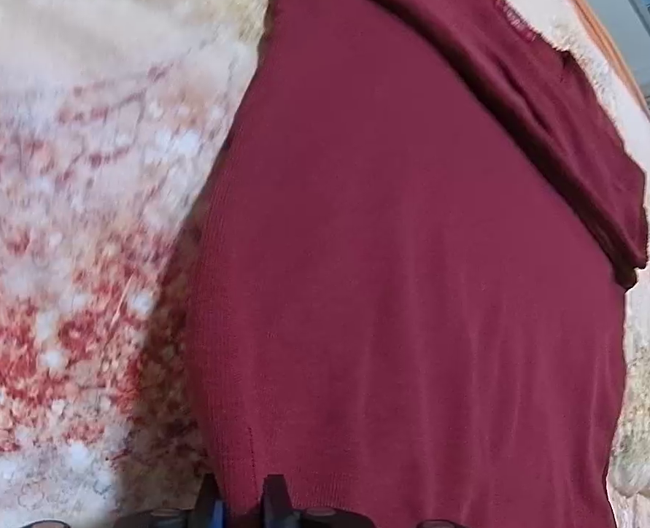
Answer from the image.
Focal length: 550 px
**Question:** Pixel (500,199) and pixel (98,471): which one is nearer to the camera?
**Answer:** pixel (98,471)

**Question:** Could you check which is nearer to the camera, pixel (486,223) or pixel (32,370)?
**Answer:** pixel (32,370)

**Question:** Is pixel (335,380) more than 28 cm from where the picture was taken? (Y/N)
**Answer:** N

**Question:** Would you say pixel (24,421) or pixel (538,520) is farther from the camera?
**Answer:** pixel (538,520)

